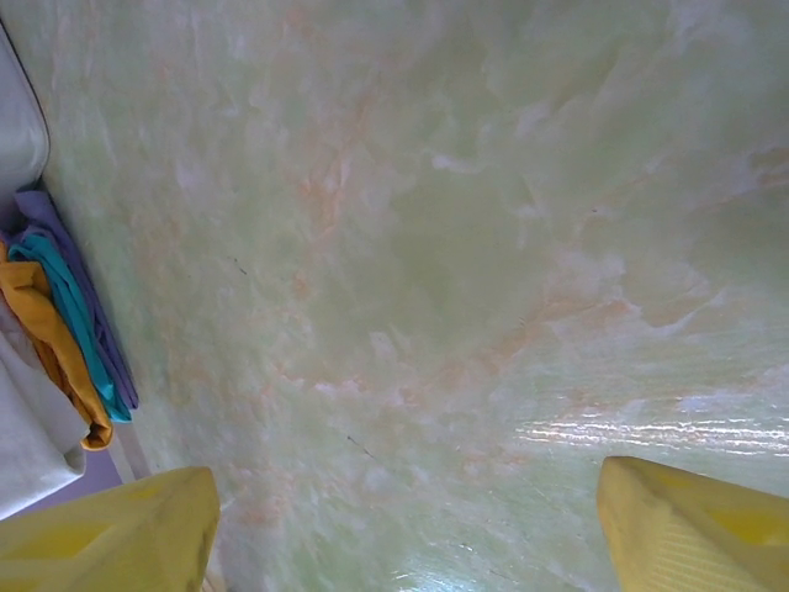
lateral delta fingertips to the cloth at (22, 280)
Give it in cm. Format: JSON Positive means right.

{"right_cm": -31.3}

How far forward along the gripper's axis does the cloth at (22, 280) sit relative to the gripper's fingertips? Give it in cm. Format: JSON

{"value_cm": 29.4}

